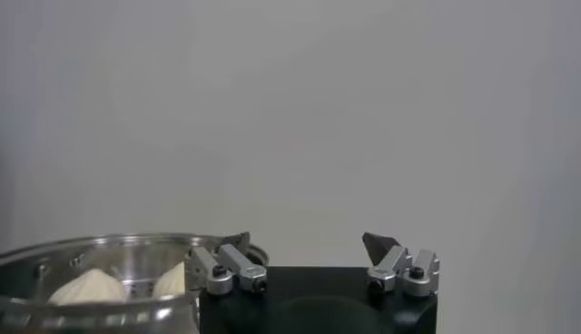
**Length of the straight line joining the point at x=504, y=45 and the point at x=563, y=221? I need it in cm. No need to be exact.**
28cm.

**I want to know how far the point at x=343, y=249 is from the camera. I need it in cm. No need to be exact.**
56cm.

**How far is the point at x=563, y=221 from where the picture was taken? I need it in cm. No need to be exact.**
44cm.

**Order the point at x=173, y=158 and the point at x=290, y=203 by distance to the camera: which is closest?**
The point at x=290, y=203.

